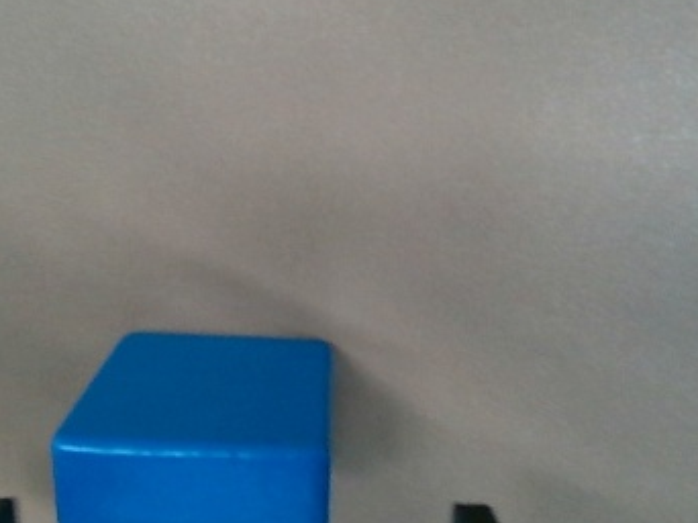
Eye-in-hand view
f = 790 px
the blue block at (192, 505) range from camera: 13.8 centimeters
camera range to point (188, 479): 13.7 centimeters
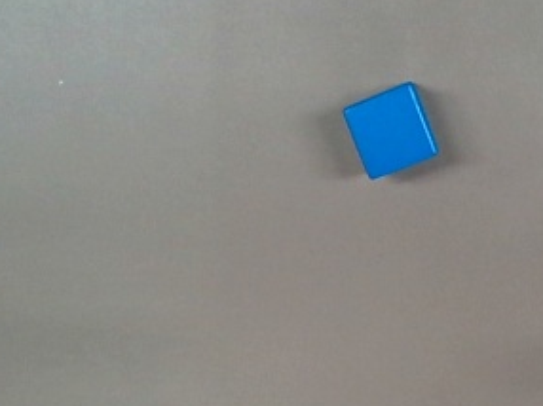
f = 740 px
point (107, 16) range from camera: 54.9 centimeters
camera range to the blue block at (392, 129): 47.8 centimeters
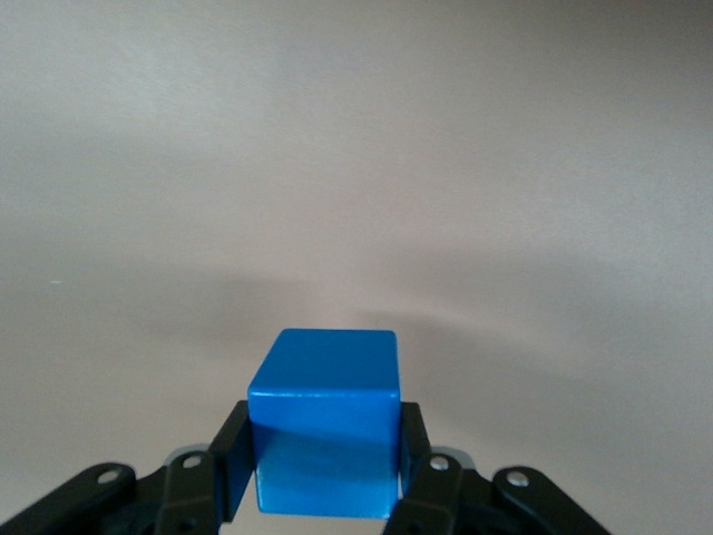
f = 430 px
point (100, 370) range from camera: 29.8 centimeters
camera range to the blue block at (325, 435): 13.9 centimeters
